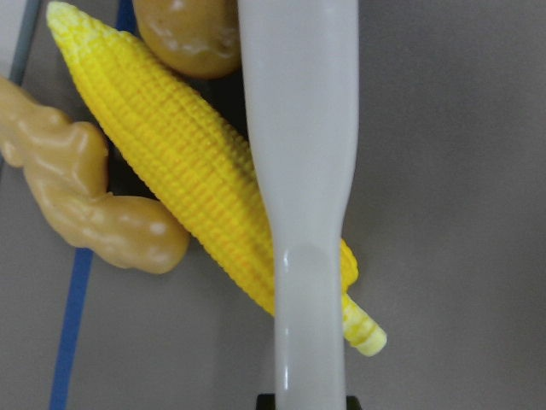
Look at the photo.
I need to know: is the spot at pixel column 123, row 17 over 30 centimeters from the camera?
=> no
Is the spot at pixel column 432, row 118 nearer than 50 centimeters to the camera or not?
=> yes
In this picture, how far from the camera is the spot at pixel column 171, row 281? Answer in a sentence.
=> The camera sees the spot at pixel column 171, row 281 at a depth of 22 centimeters.
